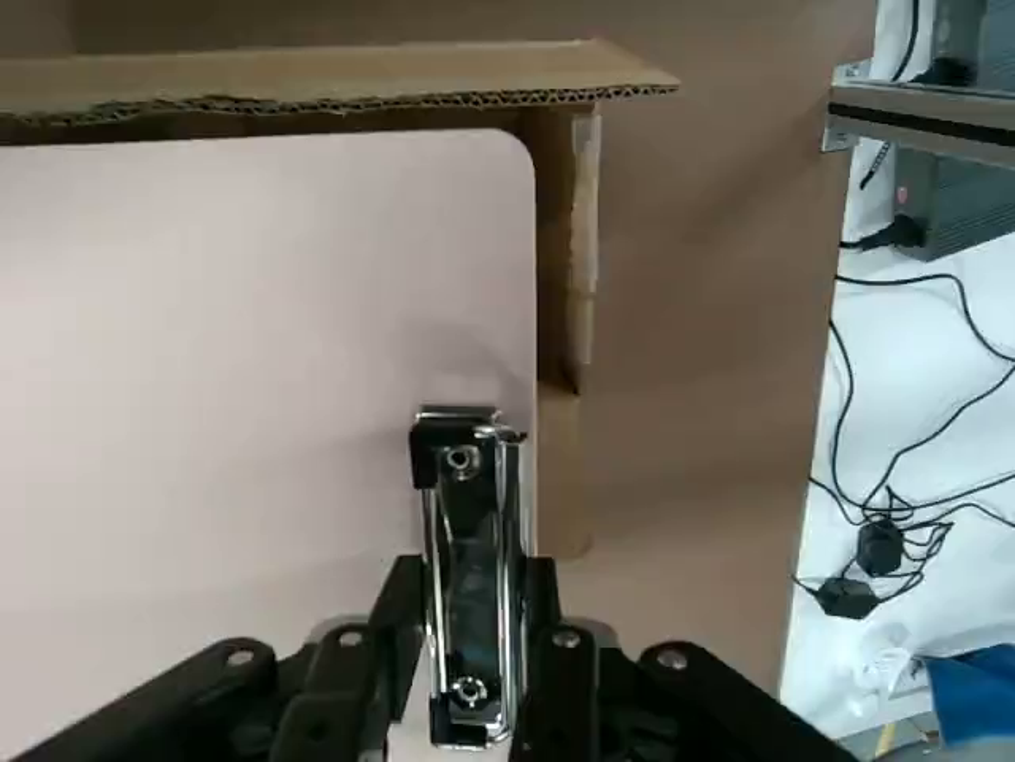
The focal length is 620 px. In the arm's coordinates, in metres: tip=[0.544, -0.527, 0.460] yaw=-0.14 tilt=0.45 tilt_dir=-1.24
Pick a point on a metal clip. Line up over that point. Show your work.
Metal clip: at (463, 464)
Where the gripper would land: (477, 589)
Offset right in the picture ~ 0.000 m
Offset up in the picture ~ 0.029 m
Picture right, in the arm's axes = (cos(yaw), sin(yaw)) = (cos(-0.14), sin(-0.14)) = (0.990, -0.140)
Picture up, in the arm's axes = (-sin(yaw), cos(yaw)) = (0.140, 0.990)
Move = offset right * picture right + offset up * picture up = 0.000 * (0.990, -0.140) + 0.029 * (0.140, 0.990) = (0.004, 0.029) m
New position = tip + move = (0.544, -0.527) + (0.004, 0.029) = (0.548, -0.498) m
Distance to move = sqrt(0.004**2 + 0.029**2) = 0.029 m
Lined up to begin with (within 0.02 m)? 0.029 >= 0.02, so no
